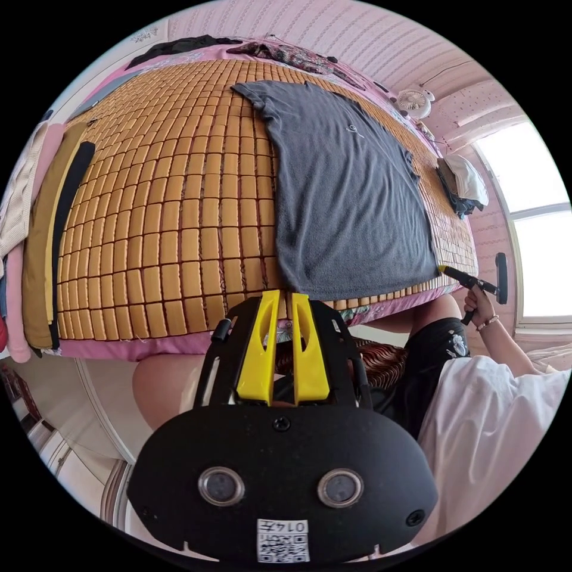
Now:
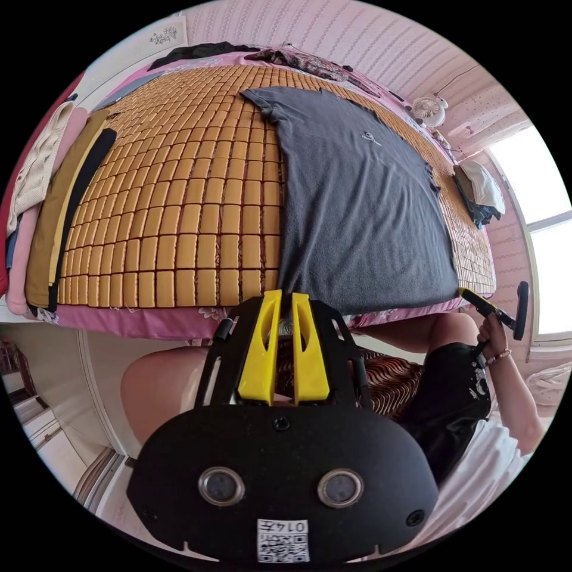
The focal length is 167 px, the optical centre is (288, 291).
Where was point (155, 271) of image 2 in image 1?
[162, 302]
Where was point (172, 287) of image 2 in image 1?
[182, 315]
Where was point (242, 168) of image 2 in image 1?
[235, 185]
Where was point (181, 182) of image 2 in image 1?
[174, 204]
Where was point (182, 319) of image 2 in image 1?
[194, 341]
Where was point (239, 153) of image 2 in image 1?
[230, 168]
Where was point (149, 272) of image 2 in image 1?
[157, 303]
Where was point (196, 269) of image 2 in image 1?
[203, 296]
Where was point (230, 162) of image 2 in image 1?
[223, 179]
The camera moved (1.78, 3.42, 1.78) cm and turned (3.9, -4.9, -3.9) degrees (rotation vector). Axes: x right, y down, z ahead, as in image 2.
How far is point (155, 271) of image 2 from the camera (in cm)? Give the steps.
In image 1: (162, 302)
Lens distortion: too large to triangulate
Depth: about 14.5 cm
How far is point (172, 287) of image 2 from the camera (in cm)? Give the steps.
In image 1: (182, 315)
Lens distortion: too large to triangulate
Depth: about 15.0 cm
